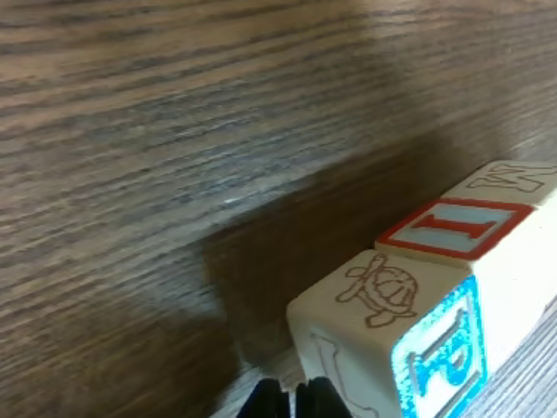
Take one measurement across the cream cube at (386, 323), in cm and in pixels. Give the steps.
Actual size ≈ 4.0 cm
Edge pixels: (333, 271), (468, 403)
Apparent size = √((468 − 333)² + (403 − 271)²) = 189 px
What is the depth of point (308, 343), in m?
0.104
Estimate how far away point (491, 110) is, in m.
0.153
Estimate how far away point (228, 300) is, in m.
0.099
